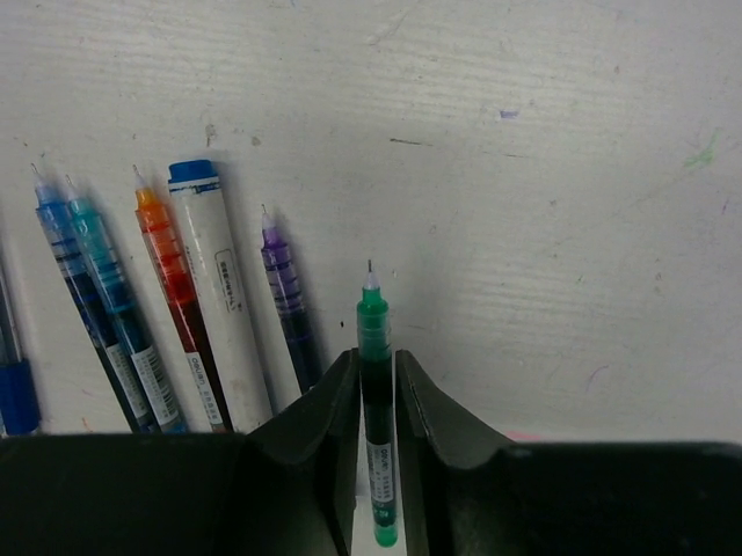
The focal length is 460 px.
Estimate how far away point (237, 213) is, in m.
0.15
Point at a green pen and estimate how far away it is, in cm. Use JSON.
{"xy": [375, 348], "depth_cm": 13.6}
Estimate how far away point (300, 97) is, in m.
0.14
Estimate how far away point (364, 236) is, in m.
0.15
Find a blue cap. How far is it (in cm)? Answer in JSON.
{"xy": [191, 170], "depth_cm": 13.8}
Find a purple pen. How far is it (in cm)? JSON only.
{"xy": [276, 254], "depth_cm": 14.9}
